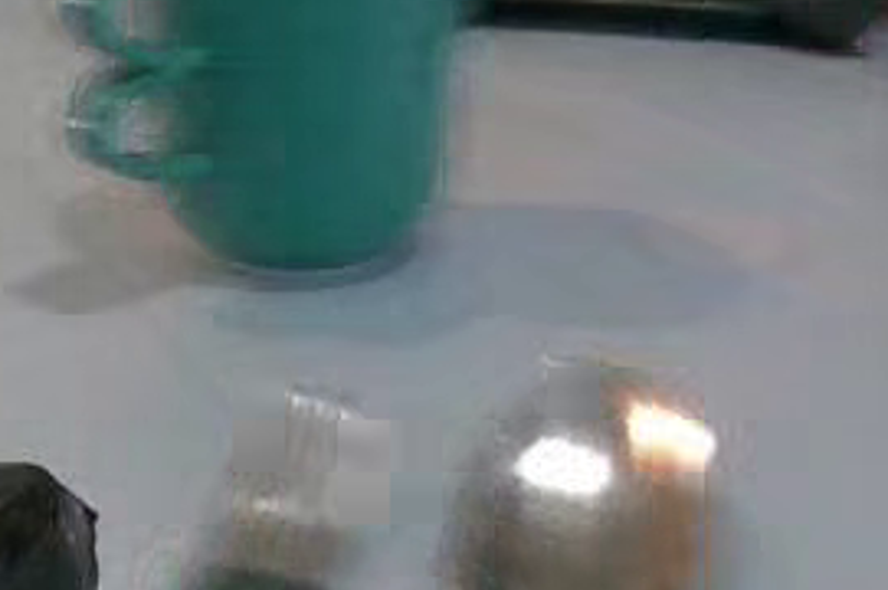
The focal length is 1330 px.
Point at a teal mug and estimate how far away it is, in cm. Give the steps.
Position in the image: (306, 113)
Endpoints: (64, 16), (445, 81)
Size in the image = sqrt((445 - 64)^2 + (81 - 16)^2) = 387 px
Real size: about 8.7 cm
Depth = focal length * real size / size in the image = 1330 * 8.7 / 387 = 29.9 cm
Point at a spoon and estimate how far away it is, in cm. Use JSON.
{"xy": [581, 506], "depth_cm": 21.3}
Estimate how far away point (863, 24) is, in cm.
53.4
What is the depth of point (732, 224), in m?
0.373
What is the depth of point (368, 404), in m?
0.277
